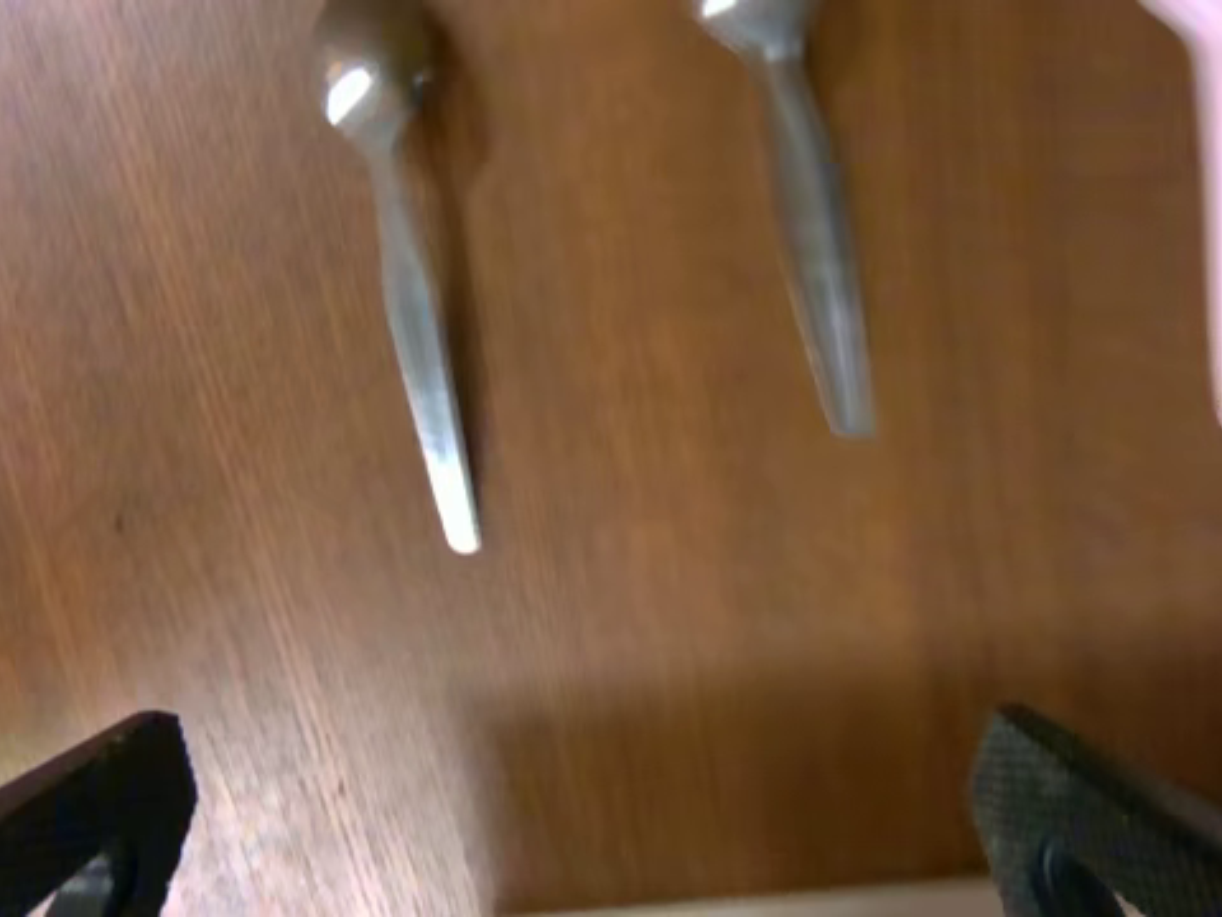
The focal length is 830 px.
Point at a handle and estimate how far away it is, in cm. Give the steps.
Location: (408, 284)
Edge pixels: (381, 152), (461, 552)
Apparent size = √((461 − 381)² + (552 − 152)²) = 408 px
Physical size ≈ 9.9 cm
Depth = focal length × physical size ÷ apparent size = 830 × 9.9 ÷ 408 = 20.1 cm
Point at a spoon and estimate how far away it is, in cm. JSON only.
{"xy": [372, 36], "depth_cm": 17.9}
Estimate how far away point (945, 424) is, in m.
0.199
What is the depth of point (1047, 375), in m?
0.196
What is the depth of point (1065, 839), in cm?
7.9
